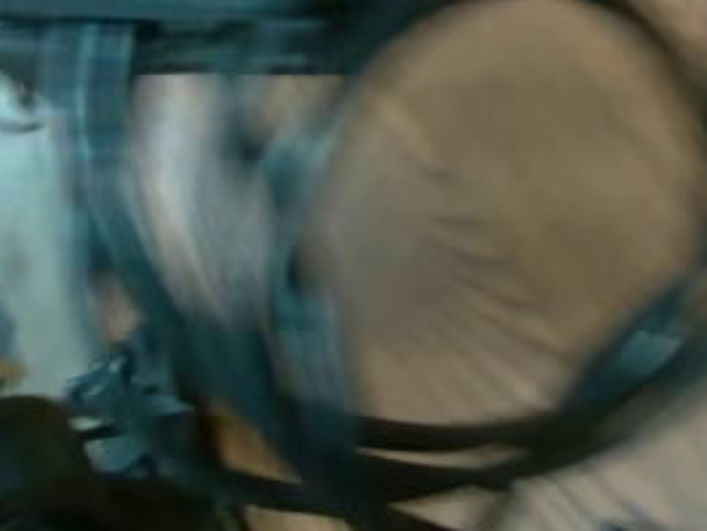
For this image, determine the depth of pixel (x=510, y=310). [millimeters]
436
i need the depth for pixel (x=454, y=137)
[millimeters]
494
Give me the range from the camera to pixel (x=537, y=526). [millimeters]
391
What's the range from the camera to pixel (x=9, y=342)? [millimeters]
2203
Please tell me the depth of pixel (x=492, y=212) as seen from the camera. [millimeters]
463
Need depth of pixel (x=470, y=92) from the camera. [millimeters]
499
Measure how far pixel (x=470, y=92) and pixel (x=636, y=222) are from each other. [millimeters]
136
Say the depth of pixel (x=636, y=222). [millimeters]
412
